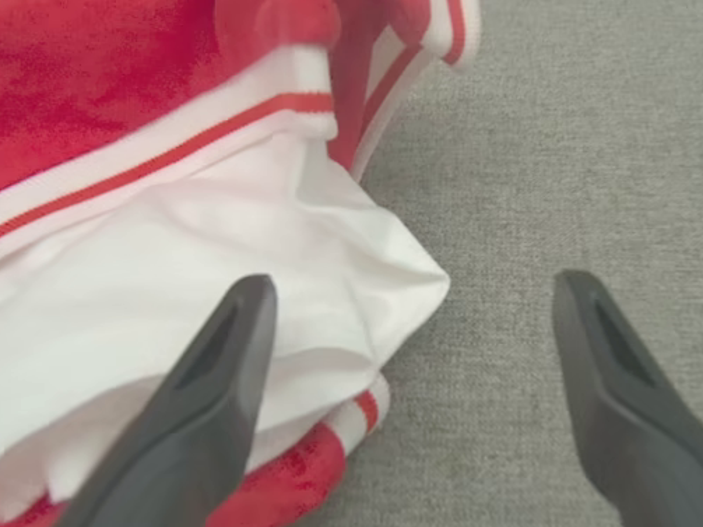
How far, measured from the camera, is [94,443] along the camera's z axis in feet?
0.357

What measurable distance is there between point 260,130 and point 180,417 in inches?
2.84

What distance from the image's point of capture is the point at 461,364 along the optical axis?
157mm

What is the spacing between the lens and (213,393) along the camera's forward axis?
0.082 metres

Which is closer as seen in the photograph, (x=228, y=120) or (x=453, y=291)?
(x=228, y=120)

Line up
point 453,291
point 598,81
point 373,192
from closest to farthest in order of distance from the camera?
point 453,291
point 373,192
point 598,81

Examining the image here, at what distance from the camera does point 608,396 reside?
81 mm

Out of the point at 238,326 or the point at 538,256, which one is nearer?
the point at 238,326

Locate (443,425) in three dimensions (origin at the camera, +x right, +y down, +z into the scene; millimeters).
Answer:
(20, 35, 149)

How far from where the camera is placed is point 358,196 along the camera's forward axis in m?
0.148

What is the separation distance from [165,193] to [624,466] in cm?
9.9

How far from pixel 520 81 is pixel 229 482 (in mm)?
172

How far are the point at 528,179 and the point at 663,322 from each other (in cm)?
5.5

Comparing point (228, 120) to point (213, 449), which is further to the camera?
point (228, 120)

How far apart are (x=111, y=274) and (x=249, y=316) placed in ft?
0.128

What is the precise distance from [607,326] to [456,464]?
0.210 feet

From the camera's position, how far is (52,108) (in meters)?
0.154

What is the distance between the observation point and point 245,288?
0.100m

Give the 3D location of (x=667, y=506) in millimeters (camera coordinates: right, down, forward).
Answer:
(32, 25, 68)

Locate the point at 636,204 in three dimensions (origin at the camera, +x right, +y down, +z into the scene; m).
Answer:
(0.076, -0.016, 0.179)

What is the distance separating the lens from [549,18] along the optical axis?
241 mm

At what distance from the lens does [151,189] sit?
14.2cm

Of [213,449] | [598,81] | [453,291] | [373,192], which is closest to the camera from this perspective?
[213,449]
